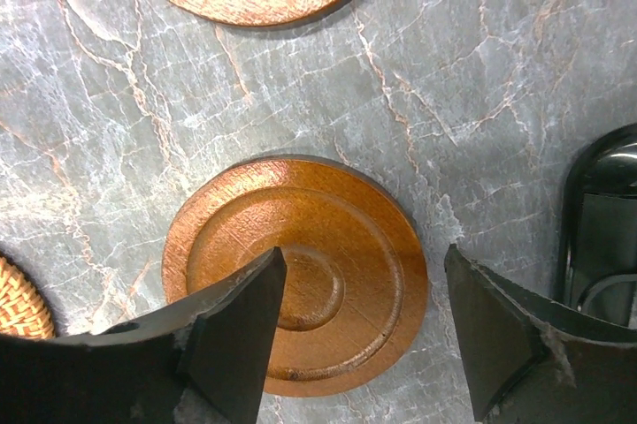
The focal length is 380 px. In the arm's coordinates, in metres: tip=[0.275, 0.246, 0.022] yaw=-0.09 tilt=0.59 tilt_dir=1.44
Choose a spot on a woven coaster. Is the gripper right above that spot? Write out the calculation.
Woven coaster: at (22, 314)
Spot straight below the gripper: (364, 250)
Gap right in the picture ≈ -0.151 m
Gap up in the picture ≈ -0.032 m
Picture right, in the arm's axes = (cos(yaw), sin(yaw)) = (cos(-0.09), sin(-0.09)) = (0.996, -0.090)
Picture up, in the arm's axes = (-sin(yaw), cos(yaw)) = (0.090, 0.996)
Move = gap right · picture right + gap up · picture up = -0.151 · (0.996, -0.090) + (-0.032) · (0.090, 0.996) = (-0.153, -0.018) m
Goal = tip + move = (0.275, 0.246) + (-0.153, -0.018) = (0.122, 0.228) m
Length of the move = √((-0.153)² + (-0.018)²) = 0.154 m
Lined up (within 0.02 m)? 0.154 ≥ 0.02, so no
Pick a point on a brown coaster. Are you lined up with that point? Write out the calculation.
Brown coaster: at (299, 203)
Spot straight below the gripper: (364, 250)
Gap right in the picture ≈ -0.026 m
Gap up in the picture ≈ 0.019 m
Picture right, in the arm's axes = (cos(yaw), sin(yaw)) = (cos(-0.09), sin(-0.09)) = (0.996, -0.090)
Picture up, in the arm's axes = (-sin(yaw), cos(yaw)) = (0.090, 0.996)
Move = gap right · picture right + gap up · picture up = -0.026 · (0.996, -0.090) + 0.019 · (0.090, 0.996) = (-0.024, 0.021) m
Goal = tip + move = (0.275, 0.246) + (-0.024, 0.021) = (0.251, 0.267) m
Length of the move = √((-0.024)² + 0.021²) = 0.032 m
Lined up (within 0.02 m)? 0.032 ≥ 0.02, so no
